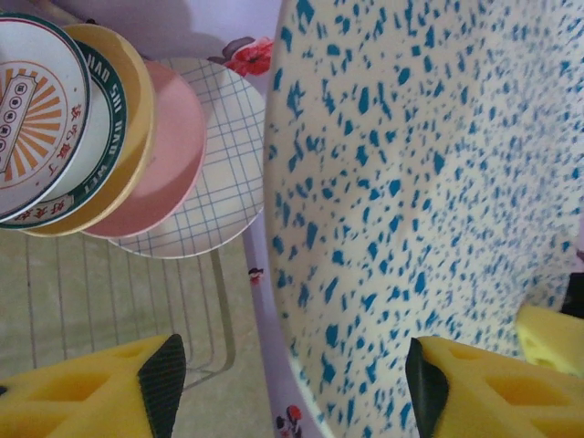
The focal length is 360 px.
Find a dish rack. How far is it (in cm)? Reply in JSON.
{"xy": [78, 297], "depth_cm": 41.0}
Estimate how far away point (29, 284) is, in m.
0.369
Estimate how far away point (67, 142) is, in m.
0.278
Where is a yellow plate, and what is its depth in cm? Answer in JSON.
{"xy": [104, 40], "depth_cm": 32.0}
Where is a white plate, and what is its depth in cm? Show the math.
Pixel: (225, 200)
Endpoints: (177, 256), (230, 70)
Apparent span = sqrt((230 - 177)^2 + (256 - 70)^2) = 193 px
Actual span: about 24.0 cm
Depth = focal length * actual span / apparent span = 360 * 24.0 / 193 = 44.8 cm
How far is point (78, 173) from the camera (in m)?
0.305
